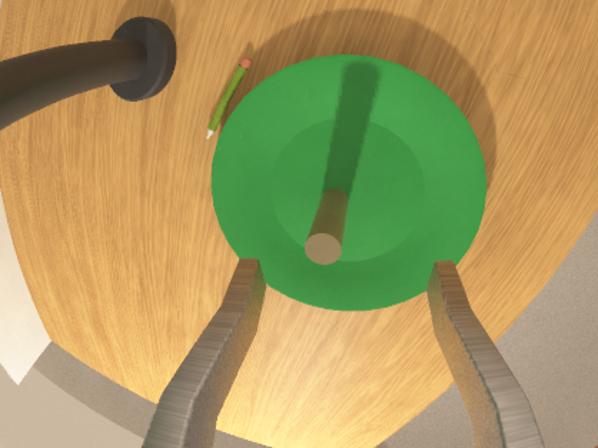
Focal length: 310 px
**Estimate the distance from the camera to the pen near x=228, y=95. Round it.**
0.27m.

**What is the Euclidean distance between the plate near x=356, y=152 and the pen near x=228, y=95? Round it.**
0.13m.

**what is distance of the cylinder near x=328, y=228 to the camera
Round it.**
0.23m.

